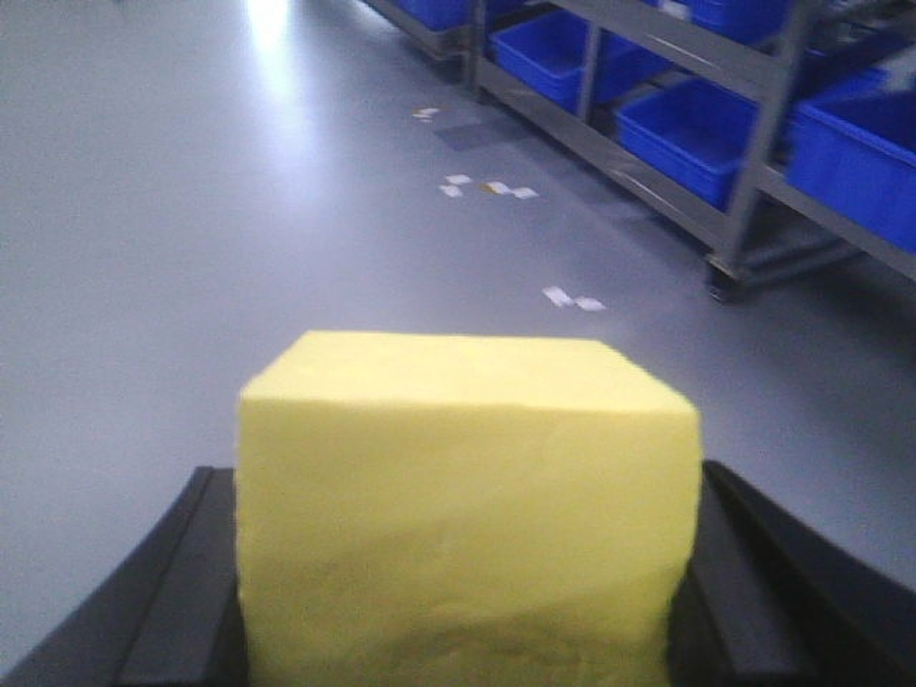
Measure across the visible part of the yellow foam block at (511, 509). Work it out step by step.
Physical span: about 5.7 cm
Endpoints: (238, 509), (694, 509)
Apparent span = 694 - 238 = 456 px
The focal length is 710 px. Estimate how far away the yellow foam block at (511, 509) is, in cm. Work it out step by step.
Distance = focal length * physical span / apparent span = 710 * 5.7 / 456 = 8.9 cm
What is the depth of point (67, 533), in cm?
122.1
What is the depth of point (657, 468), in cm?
8.8
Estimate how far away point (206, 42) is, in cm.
304.6
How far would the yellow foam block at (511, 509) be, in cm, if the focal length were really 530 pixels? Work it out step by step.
Distance = focal length * physical span / apparent span = 530 * 5.7 / 456 = 6.6 cm
